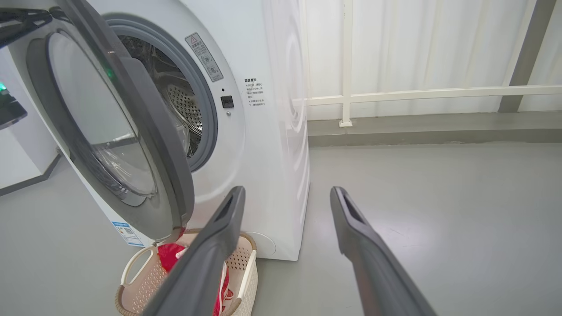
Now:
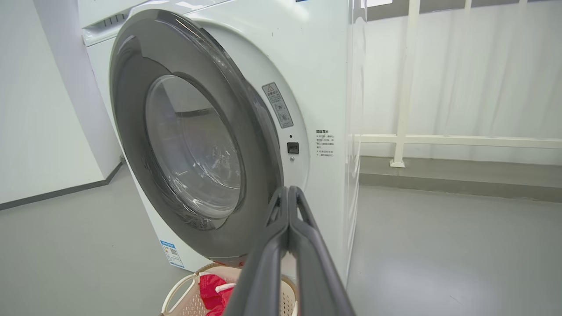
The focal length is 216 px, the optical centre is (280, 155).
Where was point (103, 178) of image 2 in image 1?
[41, 173]
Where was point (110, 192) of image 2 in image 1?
[52, 186]
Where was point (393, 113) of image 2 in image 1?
[338, 75]
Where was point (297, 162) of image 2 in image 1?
[233, 116]
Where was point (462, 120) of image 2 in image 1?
[400, 77]
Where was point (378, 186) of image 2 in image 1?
[330, 146]
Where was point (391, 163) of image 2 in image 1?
[340, 123]
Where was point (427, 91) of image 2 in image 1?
[368, 51]
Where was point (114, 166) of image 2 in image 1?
[51, 160]
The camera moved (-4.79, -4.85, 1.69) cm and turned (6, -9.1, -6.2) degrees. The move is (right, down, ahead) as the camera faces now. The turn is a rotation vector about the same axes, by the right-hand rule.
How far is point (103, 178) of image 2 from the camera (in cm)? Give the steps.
In image 1: (41, 173)
Lens distortion: too large to triangulate
Depth ≈ 139.3 cm
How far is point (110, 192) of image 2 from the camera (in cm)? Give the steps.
In image 1: (52, 186)
Lens distortion: too large to triangulate
Depth ≈ 139.1 cm
